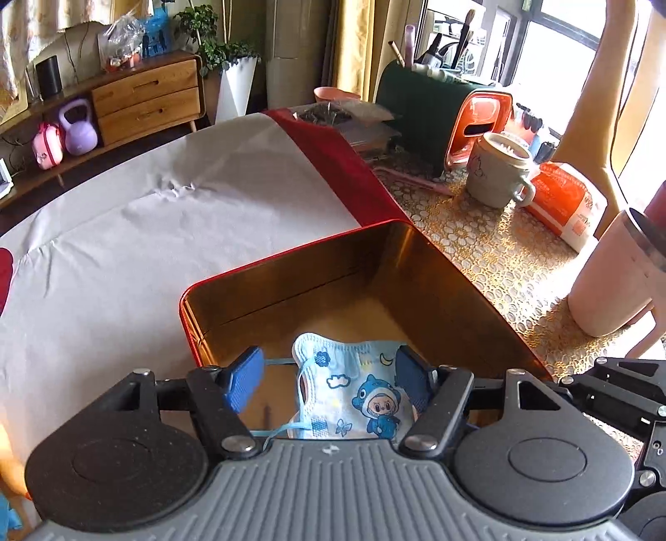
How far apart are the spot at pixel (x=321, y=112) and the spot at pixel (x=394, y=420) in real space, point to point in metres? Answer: 0.354 meters
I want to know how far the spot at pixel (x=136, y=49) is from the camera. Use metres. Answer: 0.899 meters
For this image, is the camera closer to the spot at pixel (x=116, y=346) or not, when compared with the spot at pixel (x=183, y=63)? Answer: Yes
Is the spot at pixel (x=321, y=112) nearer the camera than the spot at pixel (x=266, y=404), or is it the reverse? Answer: The spot at pixel (x=266, y=404)
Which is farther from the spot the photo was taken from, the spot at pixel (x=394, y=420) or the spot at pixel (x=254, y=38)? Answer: The spot at pixel (x=254, y=38)
